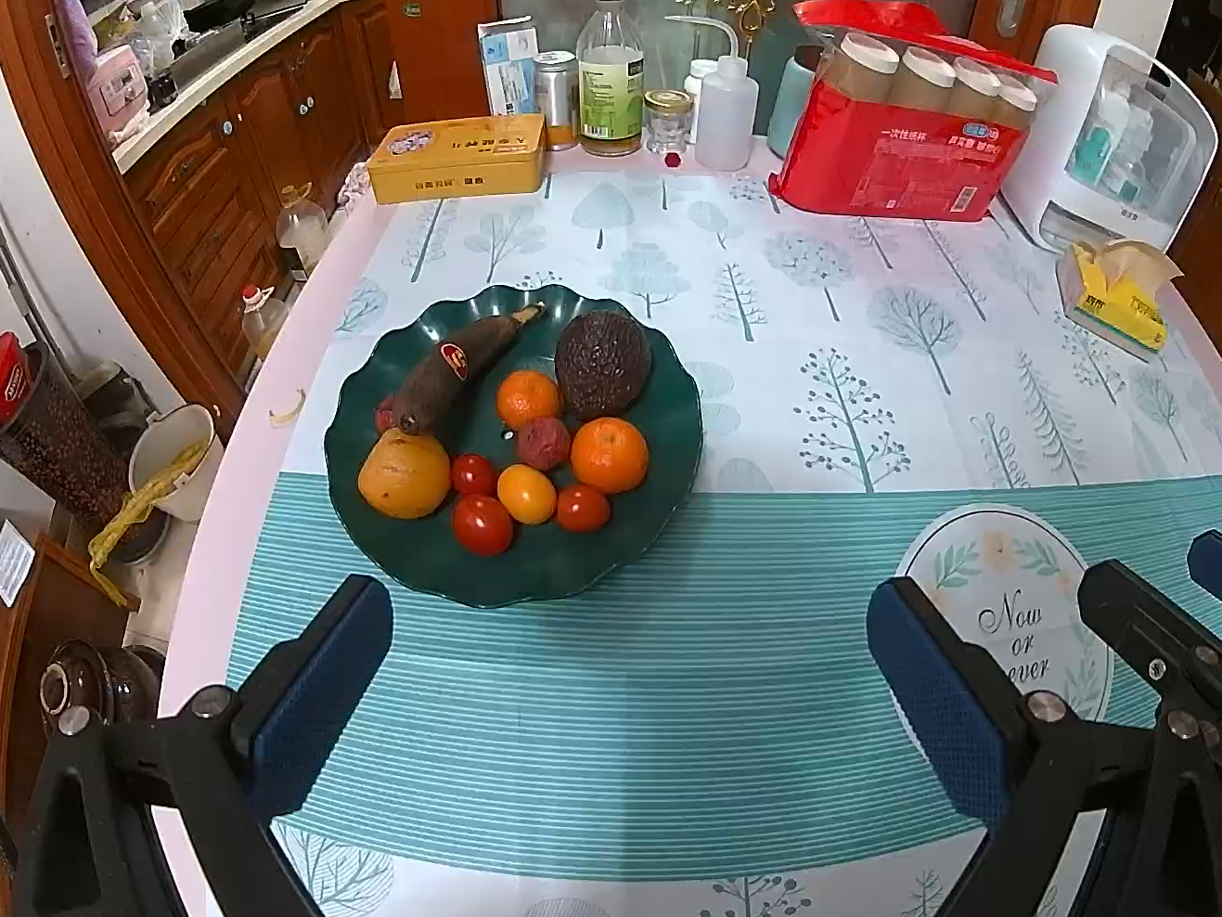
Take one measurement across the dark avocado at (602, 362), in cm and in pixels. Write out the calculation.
Real size ~ 6.2 cm
Endpoints: (555, 373), (652, 351)
Apparent size = sqrt((652 - 555)**2 + (373 - 351)**2) = 99 px
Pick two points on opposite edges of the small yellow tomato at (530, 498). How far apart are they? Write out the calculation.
Real size ~ 3.7 cm
Endpoints: (503, 471), (550, 518)
Apparent size = sqrt((550 - 503)**2 + (518 - 471)**2) = 66 px
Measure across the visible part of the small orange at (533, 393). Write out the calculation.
Real size ~ 3.9 cm
Endpoints: (495, 408), (556, 385)
Apparent size = sqrt((556 - 495)**2 + (408 - 385)**2) = 65 px
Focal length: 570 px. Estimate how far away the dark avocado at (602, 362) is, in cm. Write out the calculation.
Depth = focal length * real size / apparent size = 570 * 6.2 / 99 = 35.7 cm
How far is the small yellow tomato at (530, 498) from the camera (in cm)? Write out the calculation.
Depth = focal length * real size / apparent size = 570 * 3.7 / 66 = 32.0 cm
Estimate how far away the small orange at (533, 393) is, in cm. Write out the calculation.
Depth = focal length * real size / apparent size = 570 * 3.9 / 65 = 34.2 cm
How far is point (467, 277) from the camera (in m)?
0.462
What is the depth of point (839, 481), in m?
0.355
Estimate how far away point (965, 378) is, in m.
0.414
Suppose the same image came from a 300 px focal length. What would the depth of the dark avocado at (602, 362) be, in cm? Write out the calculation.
Depth = focal length * real size / apparent size = 300 * 6.2 / 99 = 18.8 cm
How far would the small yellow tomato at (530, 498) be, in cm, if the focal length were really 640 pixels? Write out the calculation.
Depth = focal length * real size / apparent size = 640 * 3.7 / 66 = 35.9 cm
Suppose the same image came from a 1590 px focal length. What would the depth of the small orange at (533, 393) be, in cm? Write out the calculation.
Depth = focal length * real size / apparent size = 1590 * 3.9 / 65 = 95.4 cm
